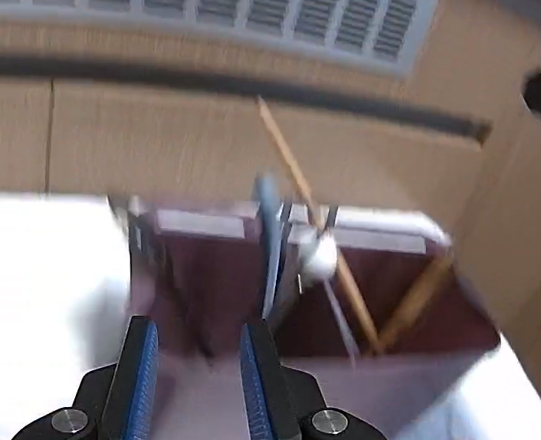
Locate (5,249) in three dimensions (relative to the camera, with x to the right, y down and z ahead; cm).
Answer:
(-18.3, 2.2, 29.2)

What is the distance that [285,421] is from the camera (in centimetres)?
8.2

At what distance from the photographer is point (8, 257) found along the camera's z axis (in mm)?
287

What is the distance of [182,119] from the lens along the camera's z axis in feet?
1.163

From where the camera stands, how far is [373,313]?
277 millimetres

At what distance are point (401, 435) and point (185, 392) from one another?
17.9 centimetres

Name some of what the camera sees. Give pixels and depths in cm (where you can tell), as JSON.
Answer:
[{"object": "purple utensil holder", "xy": [216, 278], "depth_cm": 23.3}, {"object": "blue-handled utensil", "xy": [270, 238]}]

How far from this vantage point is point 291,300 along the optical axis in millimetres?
236

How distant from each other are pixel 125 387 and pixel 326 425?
40 millimetres

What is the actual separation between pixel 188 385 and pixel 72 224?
0.700 ft

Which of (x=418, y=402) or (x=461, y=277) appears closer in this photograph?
(x=418, y=402)

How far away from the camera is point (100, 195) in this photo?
37.1 cm

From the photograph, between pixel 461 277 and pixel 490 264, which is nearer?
pixel 461 277

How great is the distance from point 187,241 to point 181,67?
16.6 cm

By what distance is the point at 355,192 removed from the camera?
468 mm

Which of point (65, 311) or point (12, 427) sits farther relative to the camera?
point (65, 311)

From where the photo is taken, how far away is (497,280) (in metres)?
0.721

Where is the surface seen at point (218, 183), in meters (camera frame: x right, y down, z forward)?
(-0.045, -0.031, 0.405)
